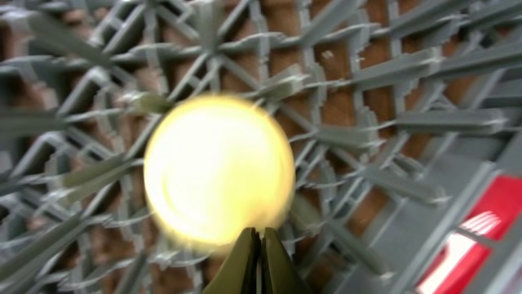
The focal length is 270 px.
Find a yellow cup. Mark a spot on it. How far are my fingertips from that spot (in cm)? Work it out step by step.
Where the fingertips would meet: at (258, 241), depth ≈ 9.5 cm
Yellow cup: at (218, 167), depth ≈ 9.9 cm
Ahead = object depth − fingertip depth = 9.9 − 9.5 = 0.4 cm
Right of the fingertips ≈ -1.5 cm
Down from the fingertips ≈ -2.7 cm
Distance = √(ahead² + right² + down²) = √(0.4² + (-1.5)² + (-2.7)²) = 3.1 cm
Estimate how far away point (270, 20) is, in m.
0.20
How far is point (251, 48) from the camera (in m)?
0.20
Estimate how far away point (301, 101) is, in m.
0.21
